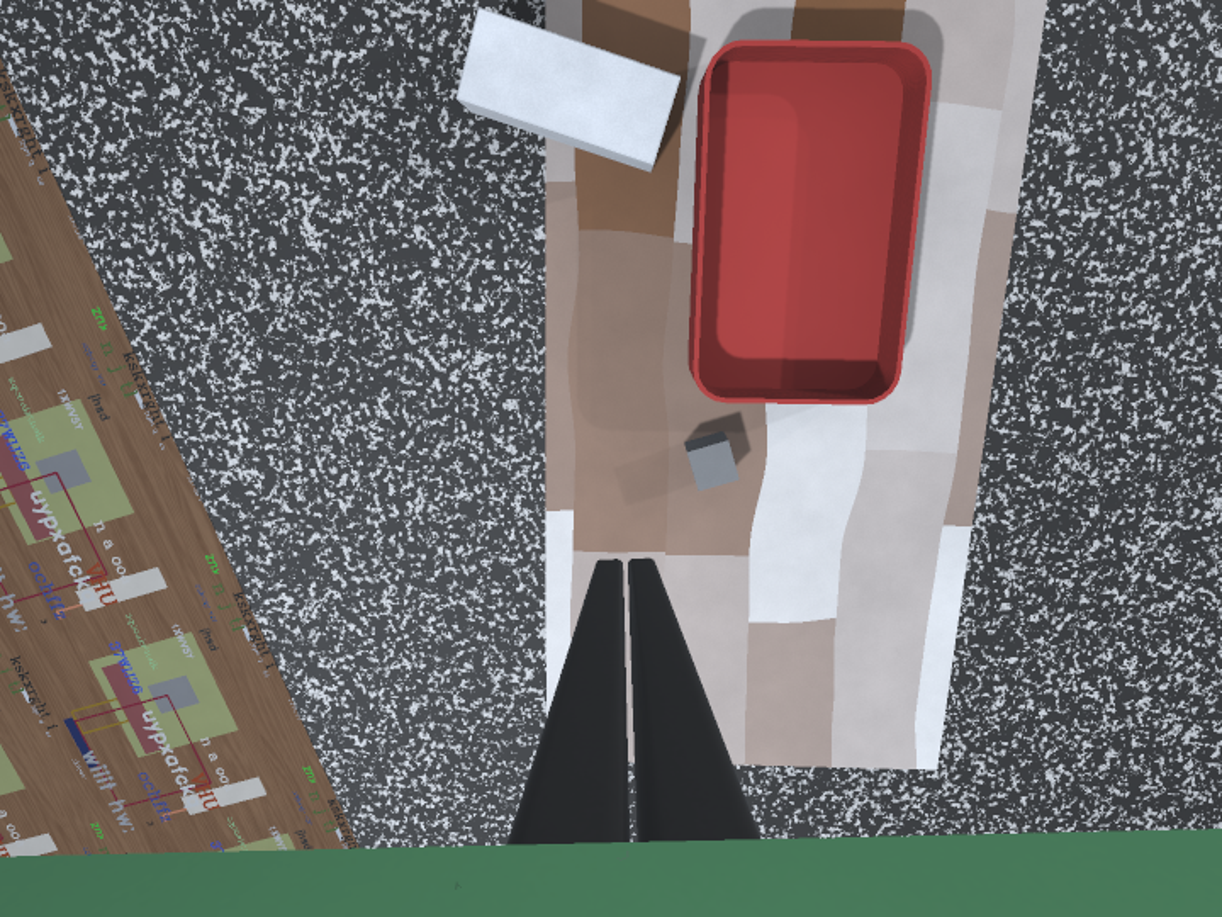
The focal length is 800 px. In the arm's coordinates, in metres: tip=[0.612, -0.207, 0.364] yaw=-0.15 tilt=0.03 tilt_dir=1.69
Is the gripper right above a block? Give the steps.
Block: pixel (711, 461)
Going straight down, the gripper lands at: (623, 368)
Gap right in the picture ~ 0.043 m
Gap up in the picture ~ -0.045 m
Picture right, in the arm's axes = (cos(yaw), sin(yaw)) = (cos(-0.15), sin(-0.15)) = (0.989, -0.149)
Picture up, in the arm's axes = (-sin(yaw), cos(yaw)) = (0.149, 0.989)
Move = gap right * picture right + gap up * picture up = 0.043 * (0.989, -0.149) + (-0.045) * (0.149, 0.989) = (0.036, -0.051) m
Goal = tip + move = (0.612, -0.207) + (0.036, -0.051) = (0.648, -0.258) m
Distance to move = sqrt(0.036**2 + (-0.051)**2) = 0.062 m
Lined up (within 0.02 m)? 0.062 >= 0.02, so no
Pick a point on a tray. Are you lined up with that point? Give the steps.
Tray: pixel (805, 219)
Going straight down, the gripper lands at: (623, 368)
Gap right in the picture ~ 0.091 m
Gap up in the picture ~ 0.071 m
Picture right, in the arm's axes = (cos(yaw), sin(yaw)) = (cos(-0.15), sin(-0.15)) = (0.989, -0.149)
Picture up, in the arm's axes = (-sin(yaw), cos(yaw)) = (0.149, 0.989)
Move = gap right * picture right + gap up * picture up = 0.091 * (0.989, -0.149) + 0.071 * (0.149, 0.989) = (0.101, 0.057) m
Goal = tip + move = (0.612, -0.207) + (0.101, 0.057) = (0.713, -0.150) m
Distance to move = sqrt(0.101**2 + 0.057**2) = 0.116 m
Lined up (within 0.02 m)? 0.116 >= 0.02, so no
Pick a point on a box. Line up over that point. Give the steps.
Box: pixel (566, 90)
Going straight down, the gripper lands at: (623, 368)
Gap right in the picture ~ -0.021 m
Gap up in the picture ~ 0.128 m
Picture right, in the arm's axes = (cos(yaw), sin(yaw)) = (cos(-0.15), sin(-0.15)) = (0.989, -0.149)
Picture up, in the arm's axes = (-sin(yaw), cos(yaw)) = (0.149, 0.989)
Move = gap right * picture right + gap up * picture up = -0.021 * (0.989, -0.149) + 0.128 * (0.149, 0.989) = (-0.002, 0.130) m
Goal = tip + move = (0.612, -0.207) + (-0.002, 0.130) = (0.610, -0.077) m
Distance to move = sqrt((-0.002)**2 + 0.130**2) = 0.130 m
Lined up before the move (within 0.02 m)? 0.130 >= 0.02, so no
